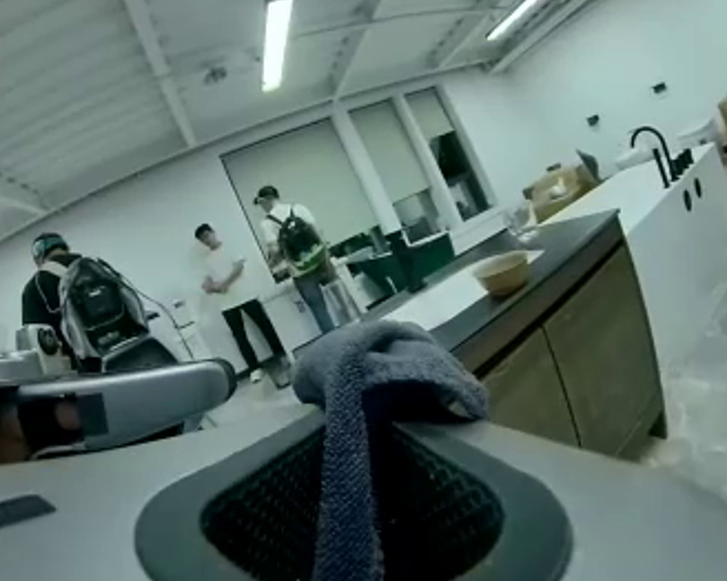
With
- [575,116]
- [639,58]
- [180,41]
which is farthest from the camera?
[575,116]

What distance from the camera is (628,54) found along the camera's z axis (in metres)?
3.07

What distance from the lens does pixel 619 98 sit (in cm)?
356.0

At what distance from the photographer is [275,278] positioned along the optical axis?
13.083ft

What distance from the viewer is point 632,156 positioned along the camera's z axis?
3481 mm

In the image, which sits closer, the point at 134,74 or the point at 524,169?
the point at 134,74

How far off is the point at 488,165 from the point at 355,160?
6.537ft

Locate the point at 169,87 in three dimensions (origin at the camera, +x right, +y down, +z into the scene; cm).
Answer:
(-163.6, -164.9, 224.1)

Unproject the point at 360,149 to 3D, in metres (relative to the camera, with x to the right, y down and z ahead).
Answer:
(-0.043, -1.895, 4.258)

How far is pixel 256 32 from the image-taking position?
2307 mm

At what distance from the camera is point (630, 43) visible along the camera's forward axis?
2.95 metres

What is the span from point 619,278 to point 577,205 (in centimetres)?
146.2

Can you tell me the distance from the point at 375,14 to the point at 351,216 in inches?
96.15

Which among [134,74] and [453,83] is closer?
[134,74]

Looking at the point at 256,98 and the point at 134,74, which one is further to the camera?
the point at 256,98

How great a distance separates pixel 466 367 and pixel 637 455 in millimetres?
773

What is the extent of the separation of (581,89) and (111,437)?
19.360ft

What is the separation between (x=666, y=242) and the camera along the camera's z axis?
1164 millimetres

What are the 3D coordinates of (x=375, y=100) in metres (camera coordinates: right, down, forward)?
(0.180, -2.675, 4.271)

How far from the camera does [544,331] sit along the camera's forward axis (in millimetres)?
612

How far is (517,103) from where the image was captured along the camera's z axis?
4.57 meters

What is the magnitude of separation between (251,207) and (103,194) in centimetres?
183.3

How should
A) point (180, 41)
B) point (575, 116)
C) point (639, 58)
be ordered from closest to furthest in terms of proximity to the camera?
point (180, 41) < point (639, 58) < point (575, 116)
